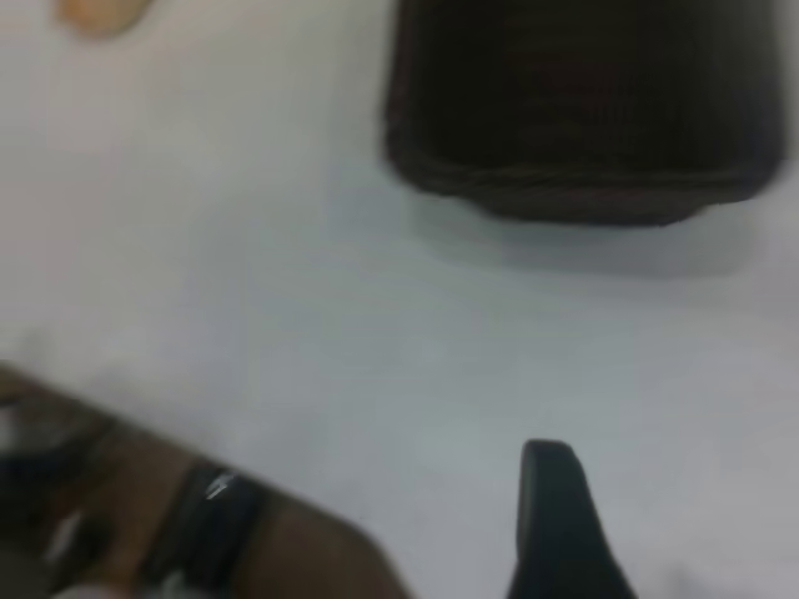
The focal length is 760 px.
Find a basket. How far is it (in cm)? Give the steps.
Position in the image: (574, 187)
Edge pixels: (383, 113), (784, 113)
Size in the image = 784 − 383 = 401 px
Actual size ≈ 18.7 cm
Distance from the camera = focal length × actual size / size in the image = 760 × 18.7 / 401 = 35.4 cm
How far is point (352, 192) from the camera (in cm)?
49.5
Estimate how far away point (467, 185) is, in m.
0.365
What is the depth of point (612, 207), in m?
0.397
